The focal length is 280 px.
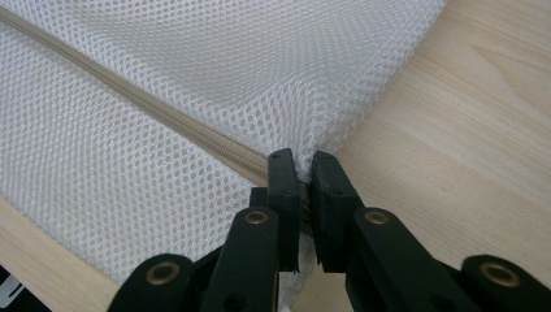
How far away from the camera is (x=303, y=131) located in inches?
4.19

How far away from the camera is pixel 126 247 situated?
14.1 cm

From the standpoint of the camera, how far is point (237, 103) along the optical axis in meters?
0.130

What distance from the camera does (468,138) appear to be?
16.0 centimetres

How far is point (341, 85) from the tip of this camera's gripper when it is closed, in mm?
41

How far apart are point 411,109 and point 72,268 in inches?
8.61

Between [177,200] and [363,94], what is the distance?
98 mm

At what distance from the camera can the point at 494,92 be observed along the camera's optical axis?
16.5 cm

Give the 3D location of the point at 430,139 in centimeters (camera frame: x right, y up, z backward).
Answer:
(9.0, 0.9, -16.2)

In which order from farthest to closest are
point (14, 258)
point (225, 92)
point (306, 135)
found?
point (14, 258) > point (225, 92) > point (306, 135)

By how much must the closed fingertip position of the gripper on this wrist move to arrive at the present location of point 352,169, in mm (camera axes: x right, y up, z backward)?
(36, -1, -50)

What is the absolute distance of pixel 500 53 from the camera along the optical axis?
170 mm

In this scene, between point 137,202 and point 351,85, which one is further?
point 137,202

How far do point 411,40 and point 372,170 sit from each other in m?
0.070

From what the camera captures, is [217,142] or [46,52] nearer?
[217,142]

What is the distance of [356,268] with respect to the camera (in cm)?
7.1

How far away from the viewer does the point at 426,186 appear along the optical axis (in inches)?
6.15

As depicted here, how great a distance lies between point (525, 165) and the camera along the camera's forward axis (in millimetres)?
154

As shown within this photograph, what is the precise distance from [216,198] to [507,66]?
185 millimetres

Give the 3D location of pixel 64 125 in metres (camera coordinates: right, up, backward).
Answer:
(-0.124, 0.018, -0.165)

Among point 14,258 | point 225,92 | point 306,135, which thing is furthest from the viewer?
point 14,258

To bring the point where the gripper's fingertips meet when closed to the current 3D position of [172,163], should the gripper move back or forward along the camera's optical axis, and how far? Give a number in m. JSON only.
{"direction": "forward", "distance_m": 0.026}

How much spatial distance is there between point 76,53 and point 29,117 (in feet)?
0.157

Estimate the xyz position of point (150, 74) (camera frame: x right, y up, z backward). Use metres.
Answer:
(-0.066, 0.043, -0.149)

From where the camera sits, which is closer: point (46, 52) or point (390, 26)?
point (390, 26)

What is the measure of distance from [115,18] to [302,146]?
158 mm

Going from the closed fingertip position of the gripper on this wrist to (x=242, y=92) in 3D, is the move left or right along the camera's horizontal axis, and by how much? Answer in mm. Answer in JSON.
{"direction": "left", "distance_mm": 25}
